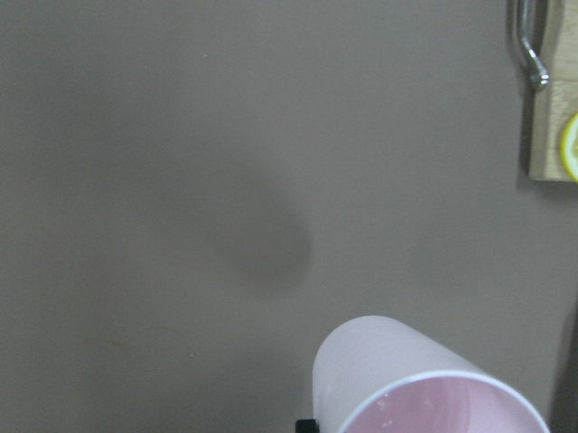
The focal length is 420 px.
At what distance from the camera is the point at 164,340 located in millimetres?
277

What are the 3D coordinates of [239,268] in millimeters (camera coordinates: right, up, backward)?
(-33, -33, -278)

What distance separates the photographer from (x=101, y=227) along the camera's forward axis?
266 millimetres

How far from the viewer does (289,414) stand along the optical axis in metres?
0.291

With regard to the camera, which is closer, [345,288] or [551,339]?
[345,288]

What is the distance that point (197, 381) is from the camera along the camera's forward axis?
28.1 cm

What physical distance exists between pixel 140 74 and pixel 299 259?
0.509 ft

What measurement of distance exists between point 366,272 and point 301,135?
0.103 m

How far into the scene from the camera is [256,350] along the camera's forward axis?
0.933 feet

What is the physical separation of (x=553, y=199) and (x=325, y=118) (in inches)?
6.85

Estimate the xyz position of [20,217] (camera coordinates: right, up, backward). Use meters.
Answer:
(-0.167, 0.001, -0.260)

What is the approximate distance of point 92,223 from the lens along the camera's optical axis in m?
0.266

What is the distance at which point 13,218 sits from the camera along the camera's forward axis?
0.260 m

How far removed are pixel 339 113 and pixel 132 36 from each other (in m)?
0.138

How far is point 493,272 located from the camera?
299 millimetres

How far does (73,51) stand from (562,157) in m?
0.317

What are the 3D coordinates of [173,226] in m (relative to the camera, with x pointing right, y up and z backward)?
(-0.075, -0.005, -0.271)

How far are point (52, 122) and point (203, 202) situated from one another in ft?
0.340

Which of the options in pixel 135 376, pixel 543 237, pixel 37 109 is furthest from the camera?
pixel 543 237

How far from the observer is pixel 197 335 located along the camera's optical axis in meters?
0.279

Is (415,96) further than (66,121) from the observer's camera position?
Yes

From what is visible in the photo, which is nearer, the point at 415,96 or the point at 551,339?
the point at 415,96

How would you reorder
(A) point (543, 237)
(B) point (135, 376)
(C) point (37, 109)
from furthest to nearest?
(A) point (543, 237), (B) point (135, 376), (C) point (37, 109)
